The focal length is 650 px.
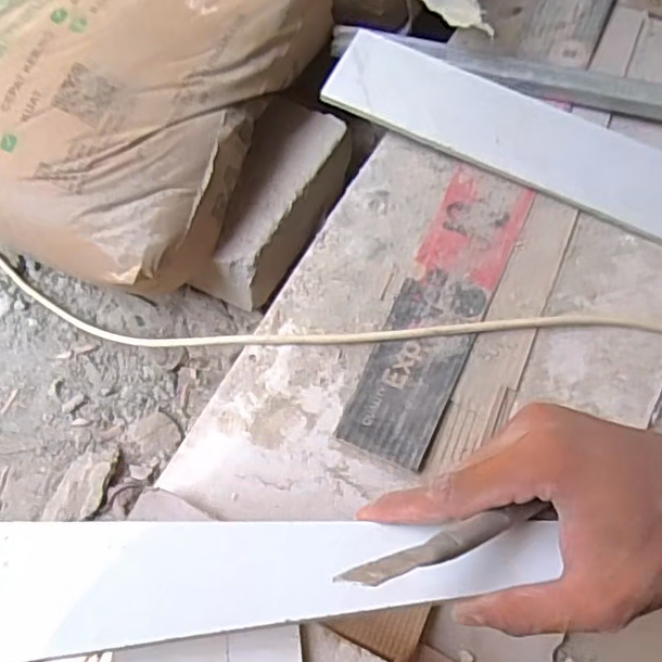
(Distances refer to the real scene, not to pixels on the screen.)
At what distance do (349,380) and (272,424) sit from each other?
69 millimetres

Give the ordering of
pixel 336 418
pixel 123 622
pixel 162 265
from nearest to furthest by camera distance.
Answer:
1. pixel 123 622
2. pixel 336 418
3. pixel 162 265

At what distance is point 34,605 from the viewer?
0.271m

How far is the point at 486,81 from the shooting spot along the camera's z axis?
62.8 cm

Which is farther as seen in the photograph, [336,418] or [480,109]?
[480,109]

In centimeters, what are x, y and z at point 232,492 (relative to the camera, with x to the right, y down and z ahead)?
(-7.2, 11.7, 44.6)

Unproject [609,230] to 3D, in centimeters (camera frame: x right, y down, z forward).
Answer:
(23.0, -7.8, 57.8)

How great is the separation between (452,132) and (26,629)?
0.499 meters

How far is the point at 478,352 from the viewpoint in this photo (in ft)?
1.672

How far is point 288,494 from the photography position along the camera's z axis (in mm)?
449

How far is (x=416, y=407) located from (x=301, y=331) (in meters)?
0.109

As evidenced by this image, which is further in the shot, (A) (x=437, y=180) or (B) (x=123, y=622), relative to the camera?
(A) (x=437, y=180)

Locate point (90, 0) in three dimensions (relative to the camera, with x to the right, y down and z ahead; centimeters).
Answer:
(-19.8, -26.3, 54.9)

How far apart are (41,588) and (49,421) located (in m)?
0.340

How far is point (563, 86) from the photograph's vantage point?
629 millimetres

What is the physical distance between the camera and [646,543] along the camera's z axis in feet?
0.865

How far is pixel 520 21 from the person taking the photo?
27.36 inches

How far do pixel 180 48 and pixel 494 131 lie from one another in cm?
27.2

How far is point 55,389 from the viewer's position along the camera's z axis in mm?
604

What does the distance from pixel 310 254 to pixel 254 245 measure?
67 millimetres

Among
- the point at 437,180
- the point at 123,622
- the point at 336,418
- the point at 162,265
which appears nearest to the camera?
the point at 123,622

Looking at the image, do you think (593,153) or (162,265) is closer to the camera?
(162,265)

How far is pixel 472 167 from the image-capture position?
0.593 meters
